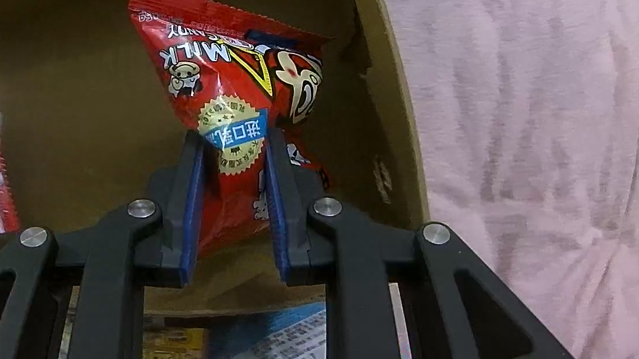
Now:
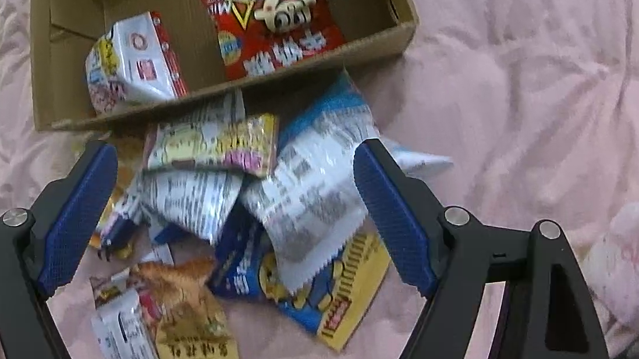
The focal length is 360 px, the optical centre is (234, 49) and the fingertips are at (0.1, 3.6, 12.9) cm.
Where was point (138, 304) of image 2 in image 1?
out of view
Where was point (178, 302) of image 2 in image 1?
out of view
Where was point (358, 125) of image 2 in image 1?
[314, 353]
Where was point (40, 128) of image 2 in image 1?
out of view
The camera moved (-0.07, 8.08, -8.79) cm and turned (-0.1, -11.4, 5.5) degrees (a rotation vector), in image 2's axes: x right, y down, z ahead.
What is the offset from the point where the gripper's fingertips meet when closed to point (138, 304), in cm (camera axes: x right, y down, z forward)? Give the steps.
Same point in image 1: out of view, so can't triangulate
Depth by eye ≈ 20.0 cm
Right of the camera ≈ -6.8 cm
Down from the camera ≈ 18.0 cm
Offset = (right, down, depth) - fingertips = (-6.8, 18.0, 20.0) - (0.1, 3.6, 12.9) = (-6.9, 14.4, 7.1) cm
If I closed now, would that point be between the fingertips? no
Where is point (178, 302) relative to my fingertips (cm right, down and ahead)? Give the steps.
Same point in image 1: out of view, so can't triangulate
Depth by eye ≈ 17.8 cm
Right of the camera ≈ -3.4 cm
Down from the camera ≈ 15.5 cm
Offset = (right, down, depth) - fingertips = (-3.4, 15.5, 17.8) - (0.1, 3.6, 12.9) = (-3.5, 11.9, 4.9) cm
If I closed now, would that point be between the fingertips? no
